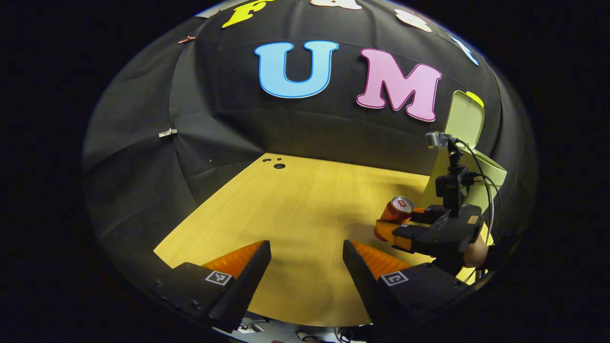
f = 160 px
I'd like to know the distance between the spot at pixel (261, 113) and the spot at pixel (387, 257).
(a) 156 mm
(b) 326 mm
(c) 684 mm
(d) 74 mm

c

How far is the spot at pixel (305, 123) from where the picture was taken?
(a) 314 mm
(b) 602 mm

b

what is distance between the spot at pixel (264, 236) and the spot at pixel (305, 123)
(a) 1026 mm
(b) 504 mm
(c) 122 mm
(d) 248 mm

b

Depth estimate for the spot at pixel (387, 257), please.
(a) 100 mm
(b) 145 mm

a

